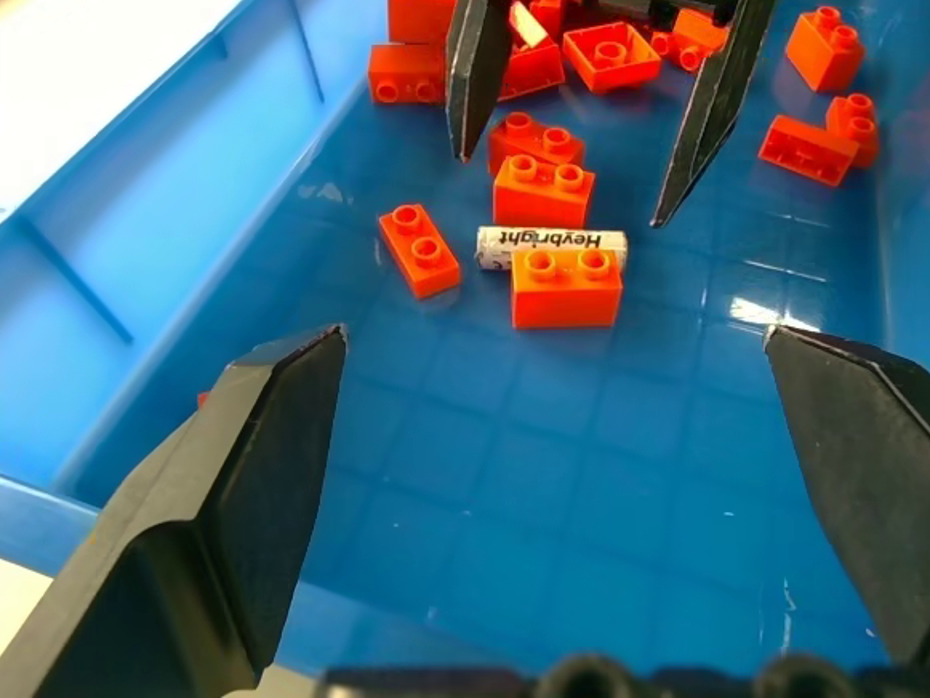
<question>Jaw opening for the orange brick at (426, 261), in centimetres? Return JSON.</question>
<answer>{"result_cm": 1.5}</answer>
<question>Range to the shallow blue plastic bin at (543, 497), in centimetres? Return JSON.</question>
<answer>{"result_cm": 15.9}</answer>
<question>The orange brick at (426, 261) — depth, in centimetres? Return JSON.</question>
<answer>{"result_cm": 19.0}</answer>
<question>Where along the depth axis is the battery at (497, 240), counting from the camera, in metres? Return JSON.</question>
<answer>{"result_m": 0.193}</answer>
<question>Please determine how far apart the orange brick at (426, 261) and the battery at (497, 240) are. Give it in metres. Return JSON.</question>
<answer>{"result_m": 0.022}</answer>
